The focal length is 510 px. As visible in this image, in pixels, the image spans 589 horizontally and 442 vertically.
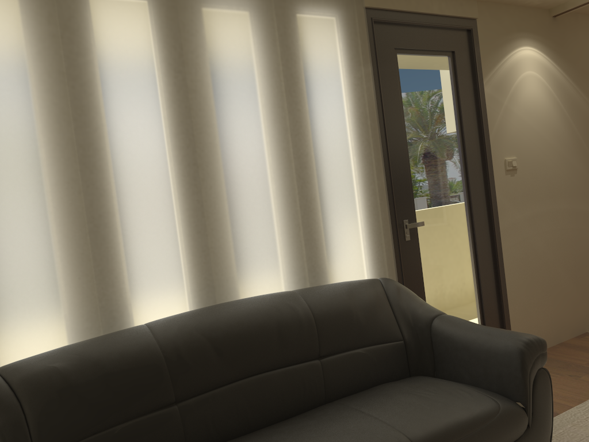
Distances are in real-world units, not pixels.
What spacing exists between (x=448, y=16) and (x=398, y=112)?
82 centimetres

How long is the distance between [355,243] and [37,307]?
168 cm

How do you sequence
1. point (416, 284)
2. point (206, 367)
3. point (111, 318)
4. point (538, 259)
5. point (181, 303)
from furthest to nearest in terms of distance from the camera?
point (538, 259) > point (416, 284) > point (181, 303) > point (111, 318) > point (206, 367)

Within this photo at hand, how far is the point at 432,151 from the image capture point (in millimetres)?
3424

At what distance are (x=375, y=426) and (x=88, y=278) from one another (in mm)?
1360

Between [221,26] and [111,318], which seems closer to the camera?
[111,318]

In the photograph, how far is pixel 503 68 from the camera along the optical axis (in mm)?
3731

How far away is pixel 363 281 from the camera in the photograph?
2.72 m

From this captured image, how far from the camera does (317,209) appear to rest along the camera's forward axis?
2863mm

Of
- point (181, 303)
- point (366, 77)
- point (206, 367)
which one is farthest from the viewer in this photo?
point (366, 77)

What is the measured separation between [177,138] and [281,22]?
0.90m

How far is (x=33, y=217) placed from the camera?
7.05 feet

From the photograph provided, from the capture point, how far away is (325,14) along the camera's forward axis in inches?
115

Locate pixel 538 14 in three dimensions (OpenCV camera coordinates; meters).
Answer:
(1.89, -1.61, 3.96)

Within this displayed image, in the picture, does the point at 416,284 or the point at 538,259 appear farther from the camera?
the point at 538,259

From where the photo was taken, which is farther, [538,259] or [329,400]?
[538,259]

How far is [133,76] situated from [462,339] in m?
1.97

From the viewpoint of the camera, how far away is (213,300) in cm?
254

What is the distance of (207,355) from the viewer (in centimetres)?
208

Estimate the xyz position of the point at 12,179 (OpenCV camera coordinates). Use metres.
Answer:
(-1.17, -0.17, 2.12)

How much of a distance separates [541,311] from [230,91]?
113 inches

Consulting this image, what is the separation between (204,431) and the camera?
202 cm

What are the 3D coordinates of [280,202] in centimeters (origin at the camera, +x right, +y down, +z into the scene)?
(-7, -10, 275)
